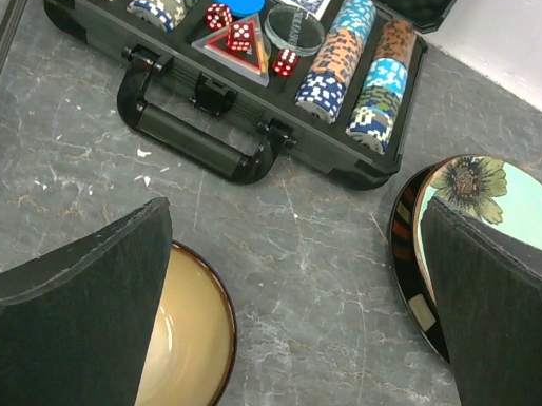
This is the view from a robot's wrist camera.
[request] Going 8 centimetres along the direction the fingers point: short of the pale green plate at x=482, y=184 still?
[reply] Yep.
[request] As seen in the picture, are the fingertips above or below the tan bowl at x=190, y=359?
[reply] Above.
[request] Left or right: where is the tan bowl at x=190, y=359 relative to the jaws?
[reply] left
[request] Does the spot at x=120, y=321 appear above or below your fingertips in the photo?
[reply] Below.
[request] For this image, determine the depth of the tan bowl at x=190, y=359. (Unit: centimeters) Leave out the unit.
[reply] 26.3
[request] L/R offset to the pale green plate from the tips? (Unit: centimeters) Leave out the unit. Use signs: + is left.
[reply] -17.8
